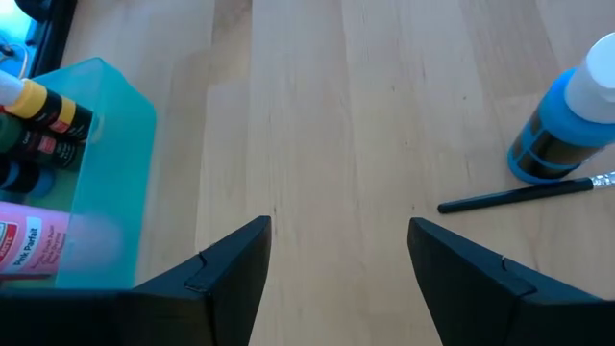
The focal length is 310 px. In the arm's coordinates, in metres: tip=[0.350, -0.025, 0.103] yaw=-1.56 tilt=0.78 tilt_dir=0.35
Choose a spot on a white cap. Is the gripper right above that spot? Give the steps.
White cap: pixel (590, 89)
Spot straight below the gripper: (378, 262)
Gap right in the picture ≈ 0.092 m
Gap up in the picture ≈ 0.048 m
Picture right, in the arm's axes = (cos(yaw), sin(yaw)) = (cos(-1.56), sin(-1.56)) = (0.011, -1.000)
Picture up, in the arm's axes = (-sin(yaw), cos(yaw)) = (1.000, 0.011)
Move = gap right × picture right + gap up × picture up = 0.092 × (0.011, -1.000) + 0.048 × (1.000, 0.011) = (0.049, -0.091) m
Goal = tip + move = (0.350, -0.025) + (0.049, -0.091) = (0.399, -0.116) m
Length of the move = √(0.049² + (-0.091)²) = 0.103 m
Lined up (within 0.02 m)? 0.103 ≥ 0.02, so no
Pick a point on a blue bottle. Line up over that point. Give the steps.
Blue bottle: pixel (569, 129)
Spot straight below the gripper: (378, 262)
Gap right in the picture ≈ 0.092 m
Gap up in the picture ≈ 0.044 m
Picture right, in the arm's axes = (cos(yaw), sin(yaw)) = (cos(-1.56), sin(-1.56)) = (0.011, -1.000)
Picture up, in the arm's axes = (-sin(yaw), cos(yaw)) = (1.000, 0.011)
Move = gap right × picture right + gap up × picture up = 0.092 × (0.011, -1.000) + 0.044 × (1.000, 0.011) = (0.045, -0.092) m
Goal = tip + move = (0.350, -0.025) + (0.045, -0.092) = (0.395, -0.117) m
Length of the move = √(0.045² + (-0.092)²) = 0.102 m
Lined up before the move (within 0.02 m)? 0.102 ≥ 0.02, so no
